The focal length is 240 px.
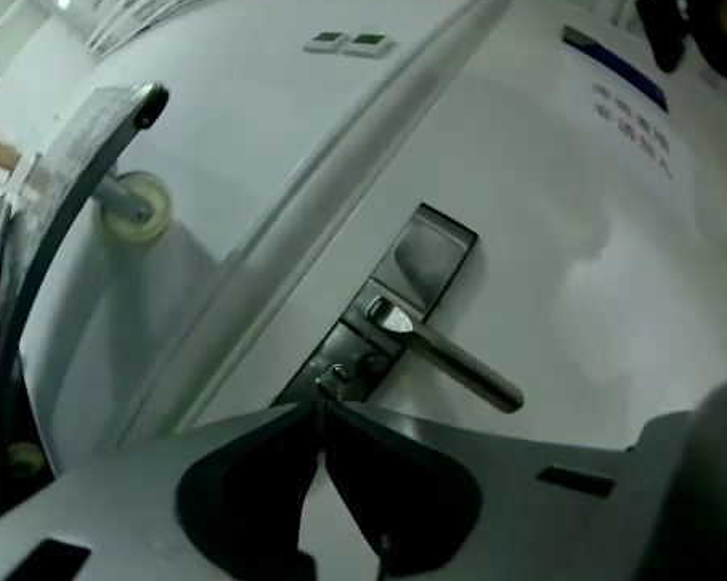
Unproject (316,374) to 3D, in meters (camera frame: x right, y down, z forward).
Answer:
(-0.042, 0.081, 0.222)

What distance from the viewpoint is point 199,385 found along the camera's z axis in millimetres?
252

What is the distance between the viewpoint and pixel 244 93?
397 mm

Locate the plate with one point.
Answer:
(426,268)

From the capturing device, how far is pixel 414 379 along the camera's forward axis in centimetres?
22.8

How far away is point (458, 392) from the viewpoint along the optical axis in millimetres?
223

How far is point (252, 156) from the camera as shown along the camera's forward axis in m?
0.344

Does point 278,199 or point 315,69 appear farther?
point 315,69

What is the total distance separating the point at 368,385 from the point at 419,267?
12.2 cm

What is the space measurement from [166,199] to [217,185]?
93 millimetres

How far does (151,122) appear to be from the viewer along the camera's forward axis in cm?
19.0

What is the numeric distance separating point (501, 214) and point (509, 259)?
51mm

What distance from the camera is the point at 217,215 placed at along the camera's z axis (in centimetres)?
32.5

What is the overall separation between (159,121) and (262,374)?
0.751 m

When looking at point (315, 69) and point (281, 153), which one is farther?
point (315, 69)

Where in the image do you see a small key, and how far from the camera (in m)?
[337, 381], 0.219 m

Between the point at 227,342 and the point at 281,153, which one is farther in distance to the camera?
the point at 281,153

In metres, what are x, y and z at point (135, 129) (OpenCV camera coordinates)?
(-0.265, -0.200, 0.178)

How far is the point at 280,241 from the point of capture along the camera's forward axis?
282 mm
